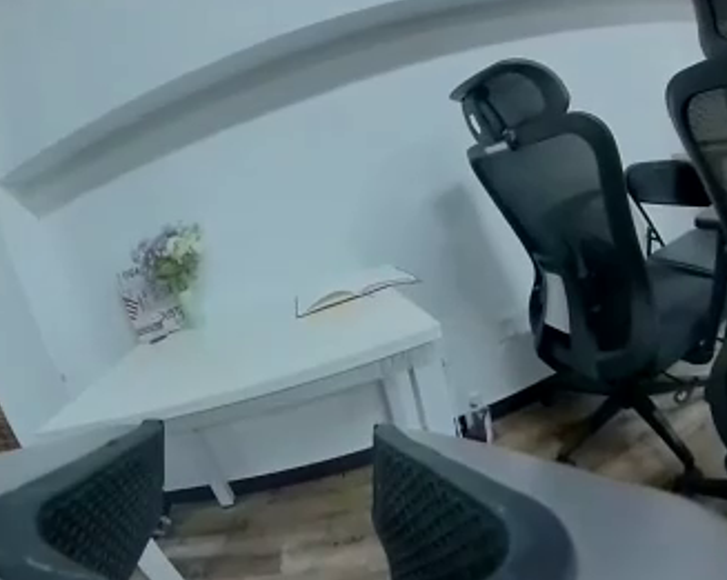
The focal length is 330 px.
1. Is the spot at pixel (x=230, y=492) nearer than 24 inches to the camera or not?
No.
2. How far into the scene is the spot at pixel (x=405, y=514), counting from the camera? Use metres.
0.085 metres.
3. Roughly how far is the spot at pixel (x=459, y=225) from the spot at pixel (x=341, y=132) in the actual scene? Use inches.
19.5 inches.
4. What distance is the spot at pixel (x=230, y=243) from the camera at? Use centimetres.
101.4 centimetres.
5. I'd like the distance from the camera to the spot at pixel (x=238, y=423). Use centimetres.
117.4 centimetres.
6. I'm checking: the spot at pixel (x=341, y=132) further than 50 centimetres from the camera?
Yes.
